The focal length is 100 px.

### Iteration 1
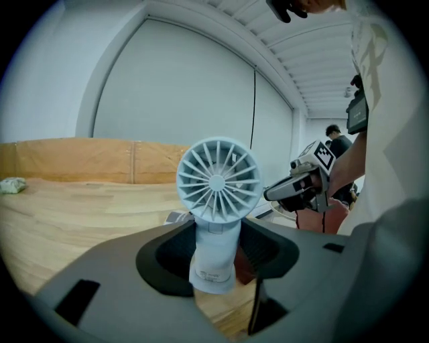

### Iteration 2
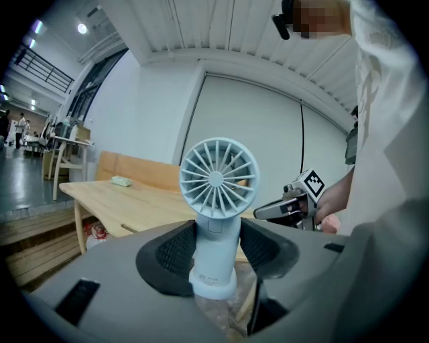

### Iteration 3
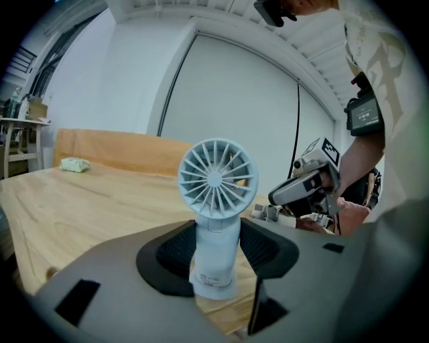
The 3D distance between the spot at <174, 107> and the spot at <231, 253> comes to 108 cm.
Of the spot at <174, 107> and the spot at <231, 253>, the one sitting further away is the spot at <174, 107>.
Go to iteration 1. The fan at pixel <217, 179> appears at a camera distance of 7 cm.
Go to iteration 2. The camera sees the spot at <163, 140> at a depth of 107 cm.
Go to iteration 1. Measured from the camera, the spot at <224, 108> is 105 cm away.
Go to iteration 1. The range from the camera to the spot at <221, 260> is 9 cm.
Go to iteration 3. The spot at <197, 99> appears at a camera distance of 86 cm.
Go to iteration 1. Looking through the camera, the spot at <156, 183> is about 63 cm away.
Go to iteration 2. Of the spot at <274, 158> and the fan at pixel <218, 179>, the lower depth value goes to the fan at pixel <218, 179>.
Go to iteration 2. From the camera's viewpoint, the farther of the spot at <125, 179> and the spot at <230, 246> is the spot at <125, 179>.
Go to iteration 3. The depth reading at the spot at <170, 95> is 80 cm.
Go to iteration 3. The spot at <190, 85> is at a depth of 82 cm.
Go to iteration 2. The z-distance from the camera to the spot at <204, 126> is 127 cm.
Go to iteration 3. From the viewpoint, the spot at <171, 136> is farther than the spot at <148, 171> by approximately 21 cm.
